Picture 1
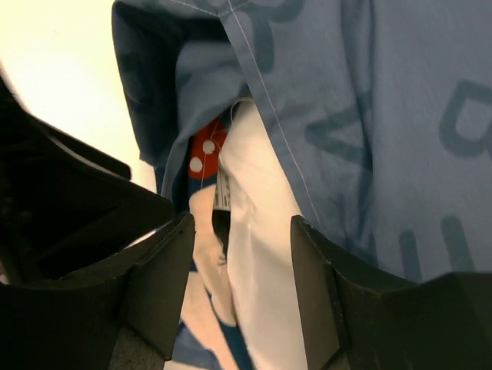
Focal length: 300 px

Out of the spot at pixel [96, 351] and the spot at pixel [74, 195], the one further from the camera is the spot at pixel [74, 195].
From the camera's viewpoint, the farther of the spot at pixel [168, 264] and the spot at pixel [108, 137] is the spot at pixel [108, 137].
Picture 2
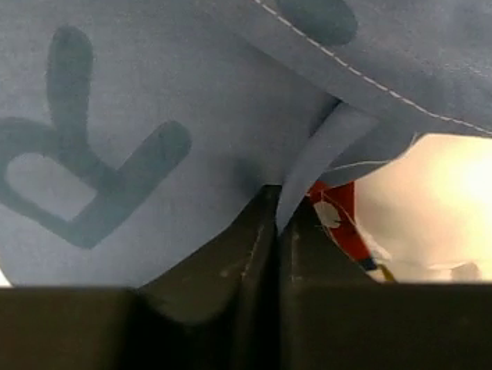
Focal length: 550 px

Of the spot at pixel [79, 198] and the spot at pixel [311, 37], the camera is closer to the spot at pixel [311, 37].
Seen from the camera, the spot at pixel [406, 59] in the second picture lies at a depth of 10.2 cm.
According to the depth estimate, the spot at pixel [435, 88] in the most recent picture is 10.3 cm from the camera.
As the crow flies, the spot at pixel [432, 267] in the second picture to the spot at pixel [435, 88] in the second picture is 6.3 cm.
